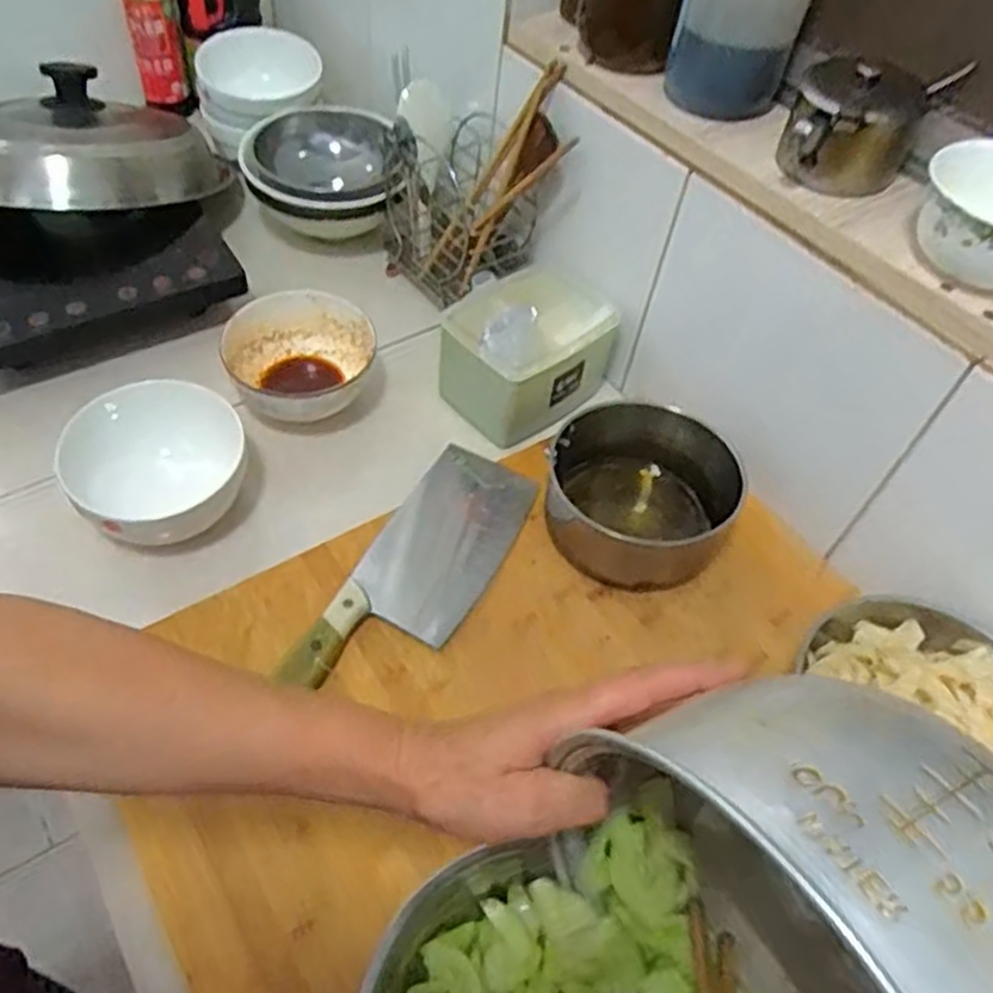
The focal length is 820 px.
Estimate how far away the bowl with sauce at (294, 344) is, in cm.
78.4
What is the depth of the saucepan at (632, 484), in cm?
65.1
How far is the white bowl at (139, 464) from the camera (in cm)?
69.9
